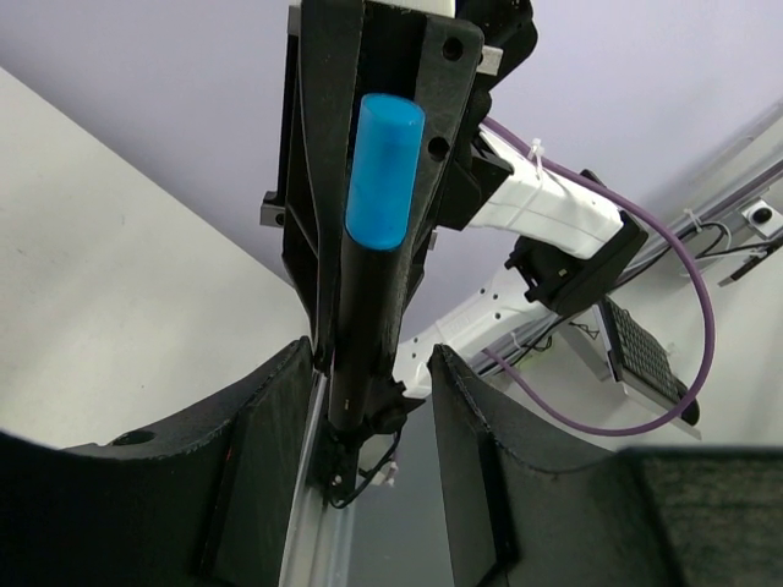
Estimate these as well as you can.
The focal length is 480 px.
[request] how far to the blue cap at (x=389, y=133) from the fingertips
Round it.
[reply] about 7 cm
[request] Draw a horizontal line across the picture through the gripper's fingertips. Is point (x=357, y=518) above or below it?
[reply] below
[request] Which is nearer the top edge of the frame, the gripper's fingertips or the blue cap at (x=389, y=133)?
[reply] the blue cap at (x=389, y=133)
